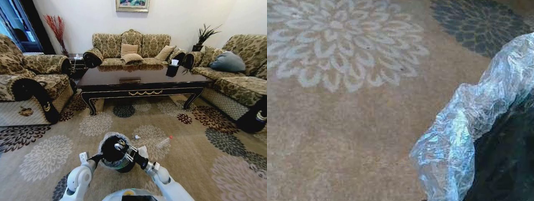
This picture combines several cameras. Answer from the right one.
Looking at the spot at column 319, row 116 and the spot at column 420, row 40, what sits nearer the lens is the spot at column 319, row 116.
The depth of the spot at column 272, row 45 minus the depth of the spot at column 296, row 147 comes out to fifteen centimetres.
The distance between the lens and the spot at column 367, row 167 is fifty-one centimetres.
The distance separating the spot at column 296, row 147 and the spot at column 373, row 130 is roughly fourteen centimetres.
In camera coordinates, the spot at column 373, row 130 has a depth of fifty-seven centimetres.
